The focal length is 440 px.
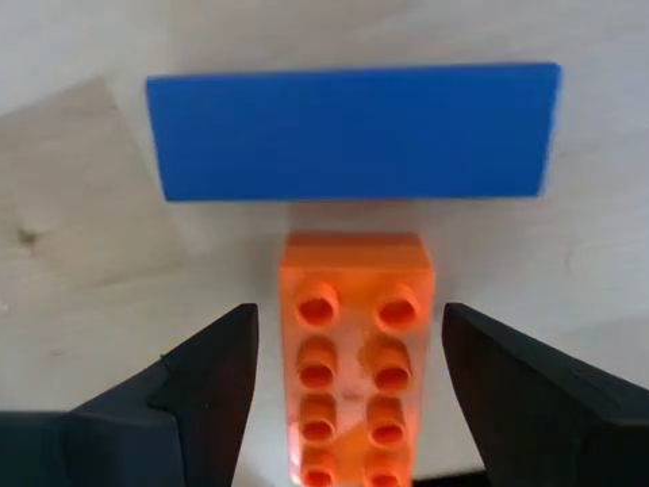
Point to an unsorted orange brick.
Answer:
(353, 365)

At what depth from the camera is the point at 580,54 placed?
103mm

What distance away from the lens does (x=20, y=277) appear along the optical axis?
129mm

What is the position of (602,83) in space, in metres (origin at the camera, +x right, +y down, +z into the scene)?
(0.065, -0.038, 0.106)

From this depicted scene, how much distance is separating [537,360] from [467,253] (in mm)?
52

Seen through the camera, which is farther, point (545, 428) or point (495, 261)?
point (495, 261)

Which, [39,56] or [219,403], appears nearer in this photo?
[219,403]

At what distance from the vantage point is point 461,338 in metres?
0.086

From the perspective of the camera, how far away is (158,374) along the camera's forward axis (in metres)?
0.067

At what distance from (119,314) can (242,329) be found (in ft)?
0.219

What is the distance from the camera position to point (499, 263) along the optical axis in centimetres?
12.6

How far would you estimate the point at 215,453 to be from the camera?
0.073 meters

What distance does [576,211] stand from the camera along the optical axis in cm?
12.0

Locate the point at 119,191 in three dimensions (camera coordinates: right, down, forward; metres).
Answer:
(-0.057, -0.014, 0.118)

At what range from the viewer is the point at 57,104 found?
0.357ft

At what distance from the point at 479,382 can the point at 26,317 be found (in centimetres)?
13.6

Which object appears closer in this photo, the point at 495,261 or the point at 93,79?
the point at 93,79
